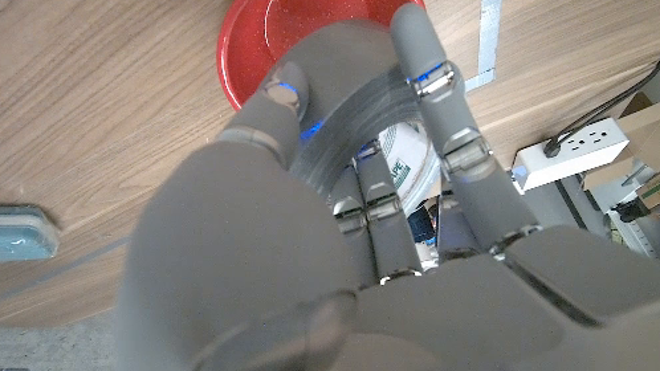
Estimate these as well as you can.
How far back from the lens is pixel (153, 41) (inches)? 9.7 inches
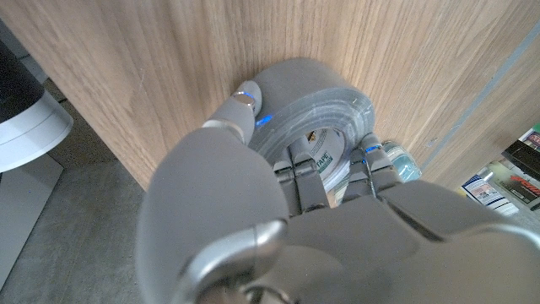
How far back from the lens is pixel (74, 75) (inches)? 4.5 inches
